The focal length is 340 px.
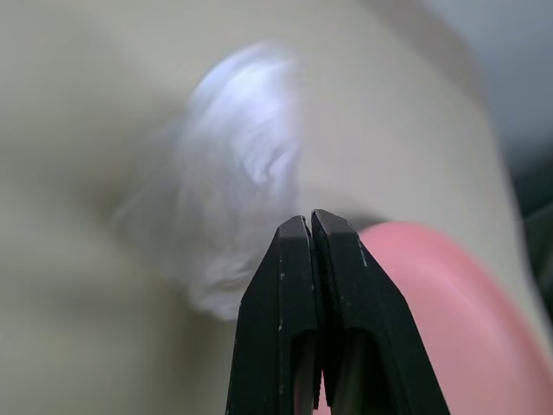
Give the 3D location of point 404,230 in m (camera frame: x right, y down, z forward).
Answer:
(0.083, 0.014, 0.214)

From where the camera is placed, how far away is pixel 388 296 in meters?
0.065

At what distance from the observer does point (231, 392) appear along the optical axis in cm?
5.3

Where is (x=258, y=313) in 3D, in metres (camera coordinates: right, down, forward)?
(-0.003, 0.019, 0.062)

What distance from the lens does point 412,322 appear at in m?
0.061

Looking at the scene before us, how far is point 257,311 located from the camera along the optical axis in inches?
2.45

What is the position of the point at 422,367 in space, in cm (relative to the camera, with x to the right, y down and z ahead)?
(2.5, 2.6, 5.6)

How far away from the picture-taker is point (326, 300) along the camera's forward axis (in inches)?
2.64

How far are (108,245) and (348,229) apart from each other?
0.310ft

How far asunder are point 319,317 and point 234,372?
0.74 inches

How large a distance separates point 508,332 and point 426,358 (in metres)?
0.248

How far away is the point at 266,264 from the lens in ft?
0.237

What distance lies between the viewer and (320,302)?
6.9 centimetres

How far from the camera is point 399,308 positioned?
0.063m

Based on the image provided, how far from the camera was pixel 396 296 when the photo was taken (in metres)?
0.065
